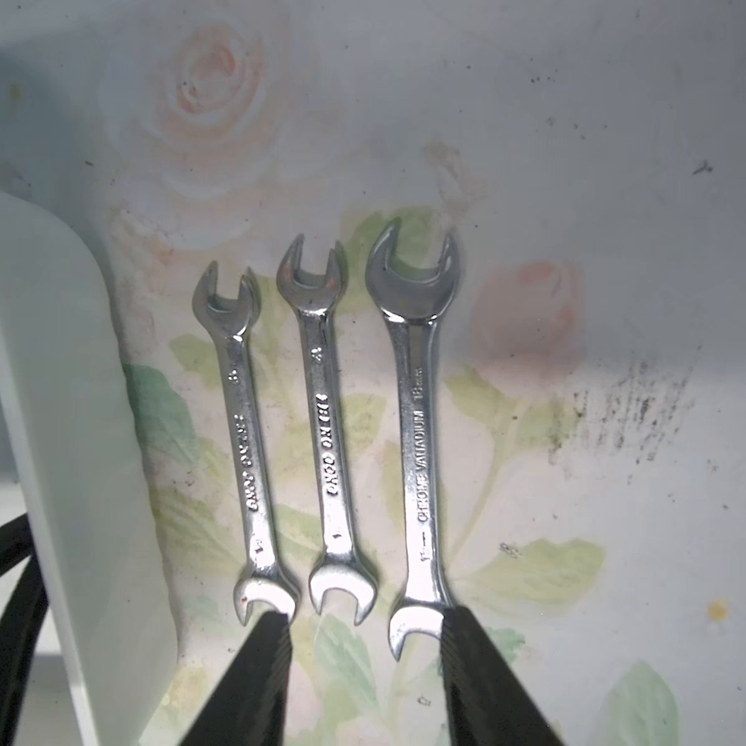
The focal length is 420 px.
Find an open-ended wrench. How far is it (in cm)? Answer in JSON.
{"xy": [413, 299], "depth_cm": 16.5}
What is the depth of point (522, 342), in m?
0.162
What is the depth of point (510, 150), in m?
0.153
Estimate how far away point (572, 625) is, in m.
0.175
